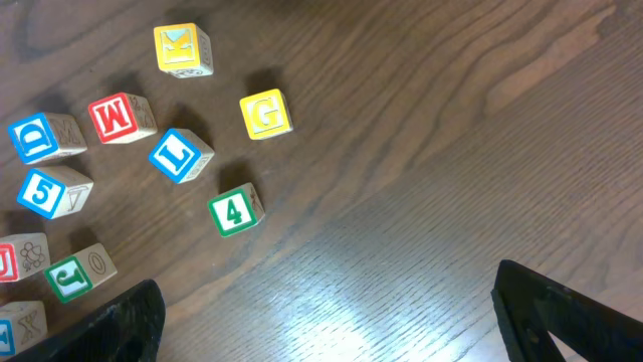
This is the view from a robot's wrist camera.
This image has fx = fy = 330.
### Should a planner that only sees the right half of the picture be able to grasp the light-wood cube near 25,259?
no

### If I'm looking into the lens and want the light-wood cube near 25,259 moved next to the yellow cube near 264,109, do I move it to my right or left?
left

